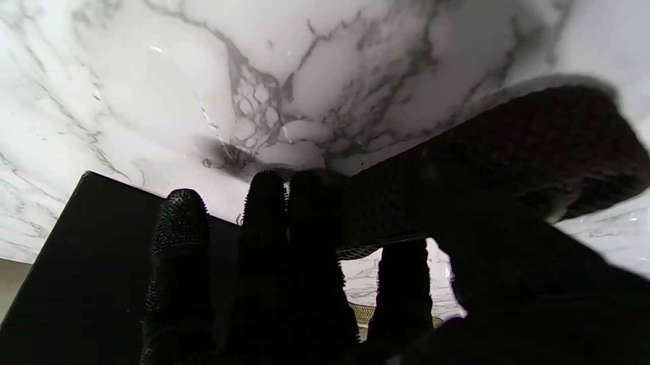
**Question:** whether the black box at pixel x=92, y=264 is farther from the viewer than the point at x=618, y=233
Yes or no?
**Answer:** no

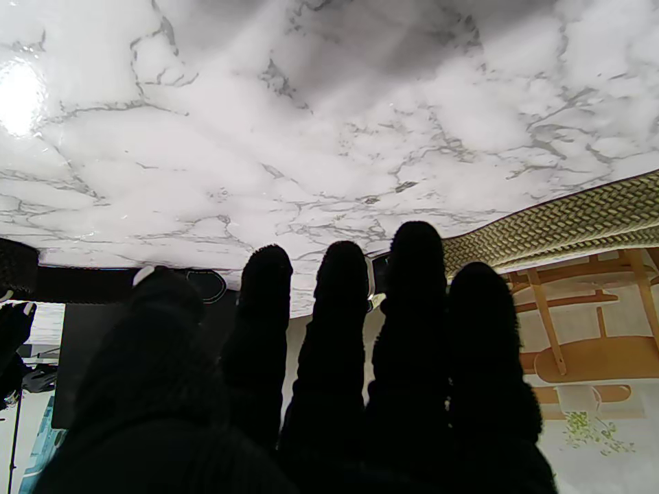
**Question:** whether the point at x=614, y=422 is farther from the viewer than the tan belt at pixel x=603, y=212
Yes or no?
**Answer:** yes

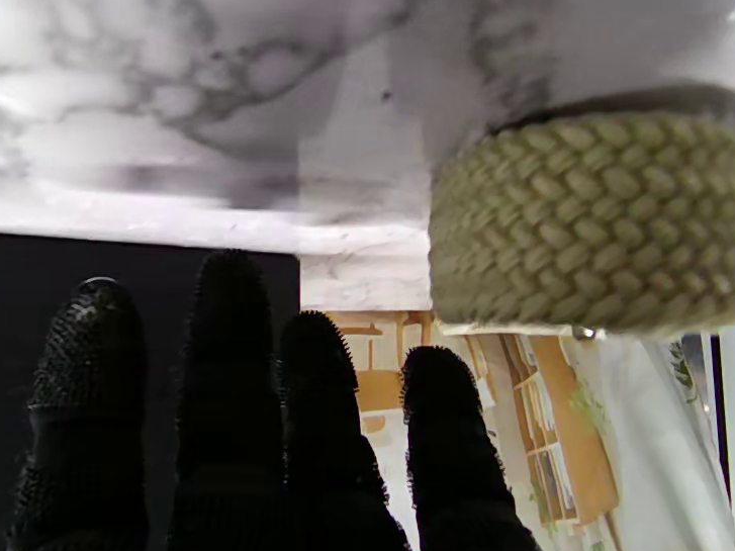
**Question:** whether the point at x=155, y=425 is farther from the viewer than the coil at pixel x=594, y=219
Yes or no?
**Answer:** yes

